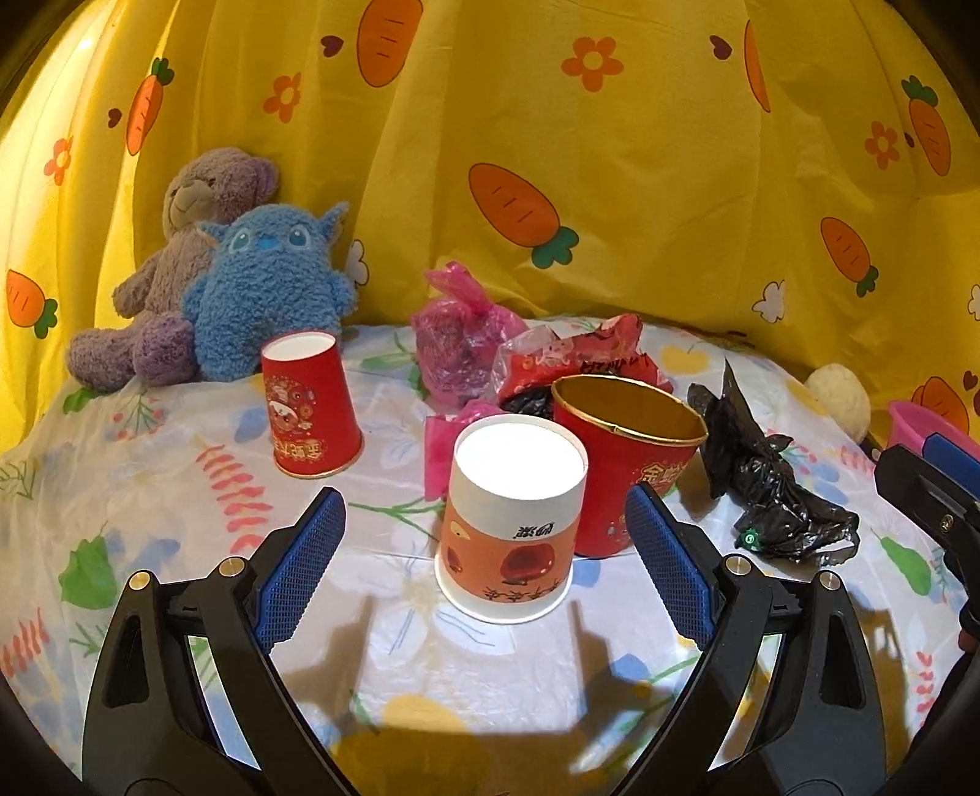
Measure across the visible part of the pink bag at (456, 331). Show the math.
Actual size ~ 8.2 cm
Opposite edges: (420, 371), (488, 297)
Size in pixels = sqrt((488 - 420)**2 + (371 - 297)**2) = 100 px
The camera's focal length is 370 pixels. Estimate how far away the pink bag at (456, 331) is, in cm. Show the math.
Depth = focal length * actual size / size in pixels = 370 * 8.2 / 100 = 30.3 cm
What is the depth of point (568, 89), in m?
0.34
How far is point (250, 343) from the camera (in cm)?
32.1
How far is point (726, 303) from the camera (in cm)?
39.5
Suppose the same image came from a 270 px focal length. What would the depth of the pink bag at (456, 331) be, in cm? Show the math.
Depth = focal length * actual size / size in pixels = 270 * 8.2 / 100 = 22.1 cm
